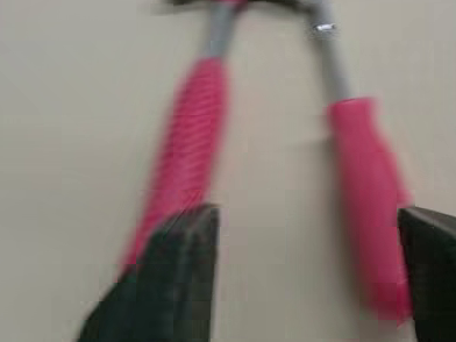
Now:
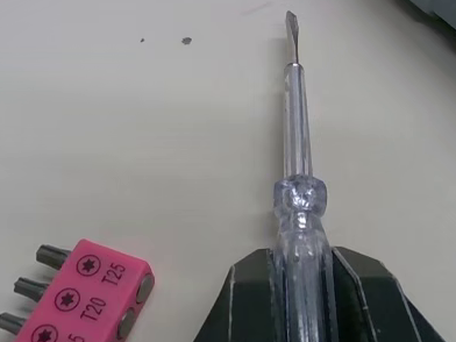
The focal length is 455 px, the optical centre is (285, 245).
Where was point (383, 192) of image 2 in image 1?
out of view
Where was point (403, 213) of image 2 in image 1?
out of view
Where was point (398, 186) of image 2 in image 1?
out of view
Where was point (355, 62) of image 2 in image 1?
out of view
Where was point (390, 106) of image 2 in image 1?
out of view
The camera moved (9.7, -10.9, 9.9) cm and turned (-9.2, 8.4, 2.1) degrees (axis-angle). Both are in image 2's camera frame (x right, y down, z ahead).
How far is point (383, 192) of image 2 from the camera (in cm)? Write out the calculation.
Match in image 1: out of view, so can't triangulate
Estimated depth ~ 11.0 cm
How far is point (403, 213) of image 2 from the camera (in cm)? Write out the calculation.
Match in image 1: out of view, so can't triangulate
Estimated depth ~ 10.7 cm
